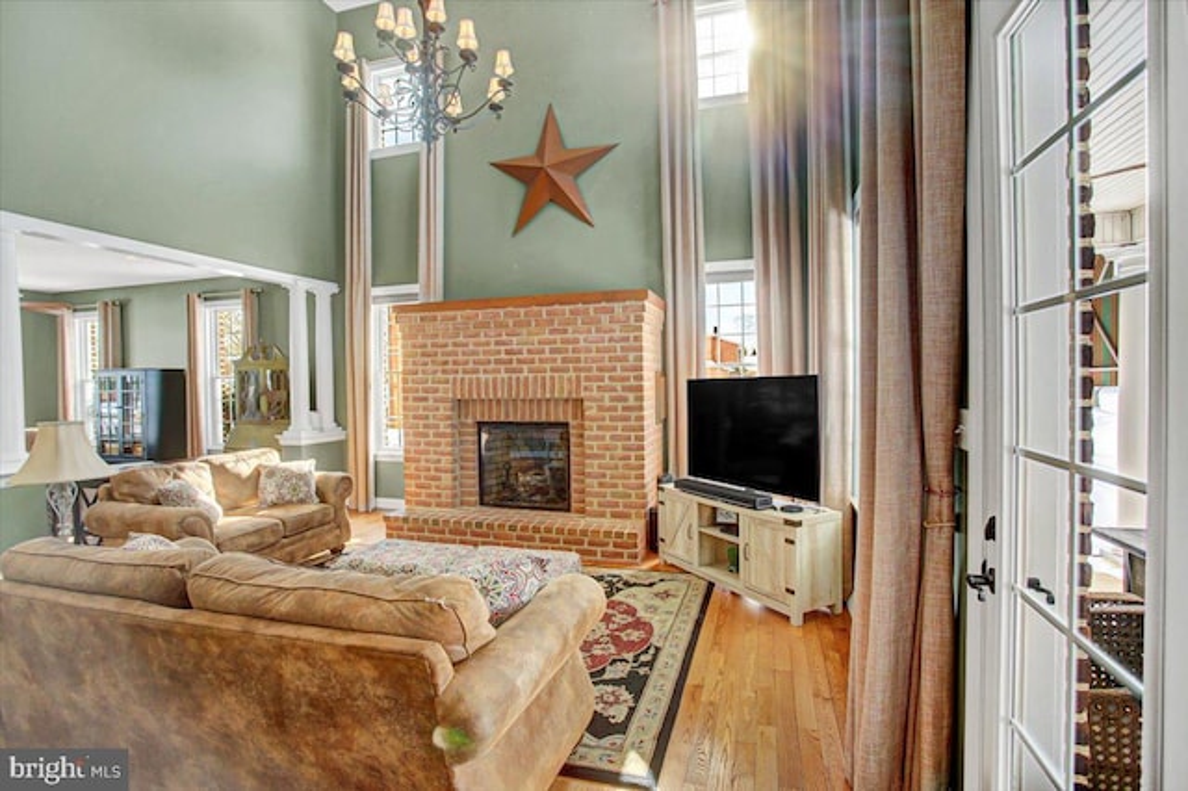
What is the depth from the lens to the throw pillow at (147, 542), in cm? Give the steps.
Opposite edges: (122, 545), (177, 545)
Actual size across the view ≈ 18.9 cm
Size in pixels = 177 - 122 = 55 px
Focal length ≈ 560 px
Depth = focal length * actual size / size in pixels = 560 * 18.9 / 55 = 192.4 cm
